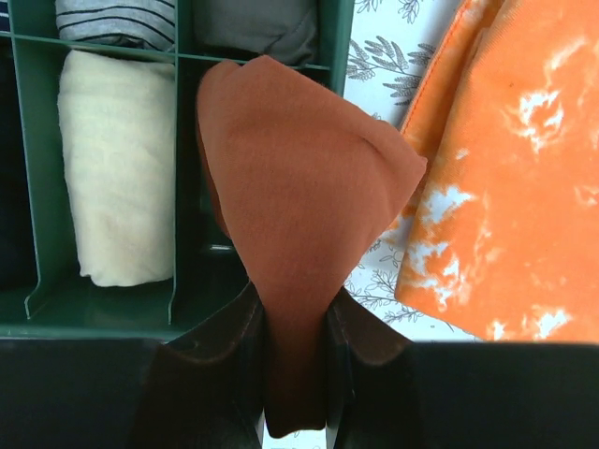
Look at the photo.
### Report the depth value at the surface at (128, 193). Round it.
16 cm from the camera.

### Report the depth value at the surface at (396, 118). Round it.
22 cm from the camera.

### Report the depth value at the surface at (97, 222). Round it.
17 cm from the camera.

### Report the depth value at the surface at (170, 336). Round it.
16 cm from the camera.

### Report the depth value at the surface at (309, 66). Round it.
14 cm from the camera.

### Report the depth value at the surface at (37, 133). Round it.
15 cm from the camera.

